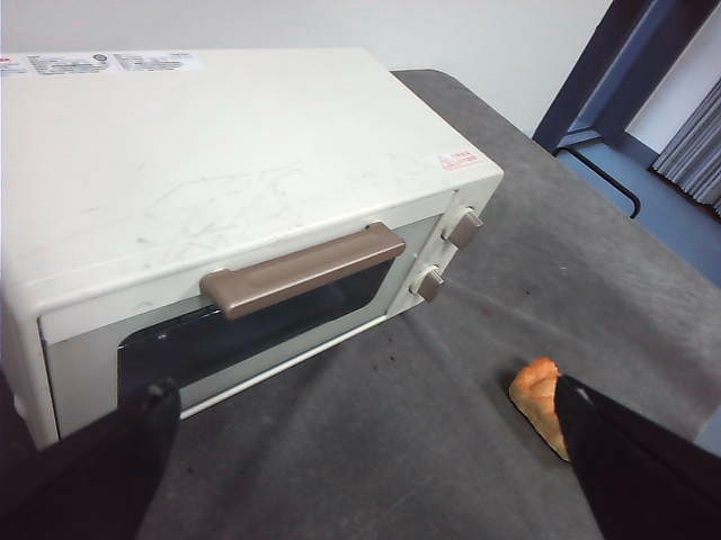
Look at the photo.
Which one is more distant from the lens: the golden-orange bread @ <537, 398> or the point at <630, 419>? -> golden-orange bread @ <537, 398>
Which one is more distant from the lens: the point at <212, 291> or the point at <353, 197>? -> point at <353, 197>
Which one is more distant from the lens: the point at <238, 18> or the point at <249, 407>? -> point at <238, 18>
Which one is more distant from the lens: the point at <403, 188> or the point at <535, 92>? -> point at <535, 92>
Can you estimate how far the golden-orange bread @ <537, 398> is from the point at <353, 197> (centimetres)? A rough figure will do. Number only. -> 30
